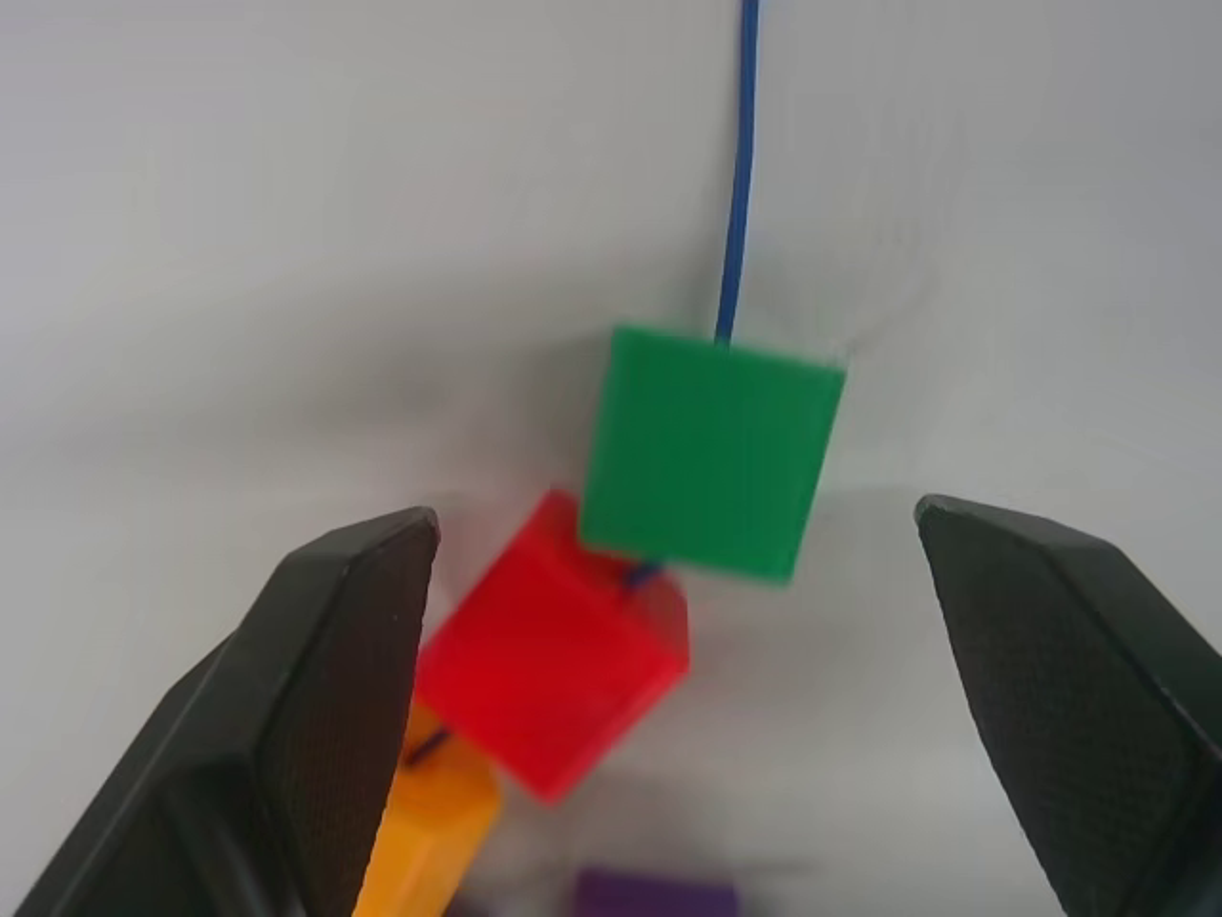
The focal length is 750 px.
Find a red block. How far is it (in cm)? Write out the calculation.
Pixel: (554, 658)
Endpoints: (478, 585), (637, 719)
Size in the image = sqrt((637 - 478)^2 + (719 - 585)^2) = 208 px
True size: about 3.0 cm
Distance = focal length * true size / size in the image = 750 * 3.0 / 208 = 10.8 cm
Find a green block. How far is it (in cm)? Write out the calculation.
Pixel: (715, 430)
Endpoints: (596, 435), (818, 476)
Size in the image = sqrt((818 - 596)^2 + (476 - 435)^2) = 226 px
True size: about 2.9 cm
Distance = focal length * true size / size in the image = 750 * 2.9 / 226 = 9.6 cm
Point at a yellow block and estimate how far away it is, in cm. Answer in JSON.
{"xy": [443, 803], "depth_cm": 12.5}
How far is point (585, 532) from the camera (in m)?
0.101
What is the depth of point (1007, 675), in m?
0.081
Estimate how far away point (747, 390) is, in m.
0.095
